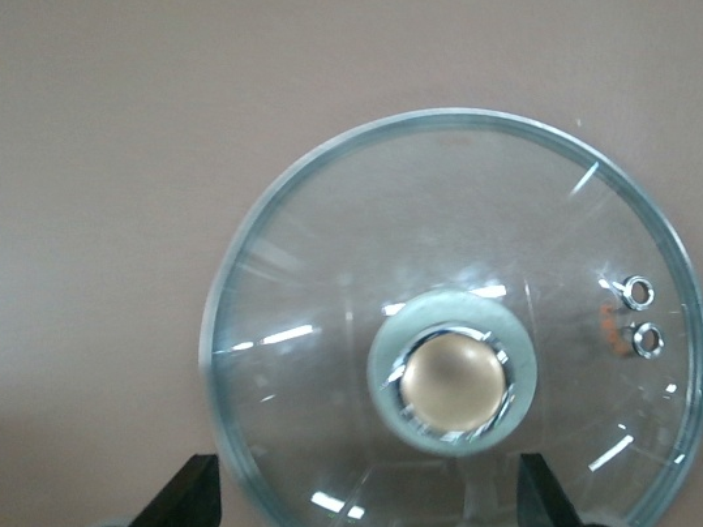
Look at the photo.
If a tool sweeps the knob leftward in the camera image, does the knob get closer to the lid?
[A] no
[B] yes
B
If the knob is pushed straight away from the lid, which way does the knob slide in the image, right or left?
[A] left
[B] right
B
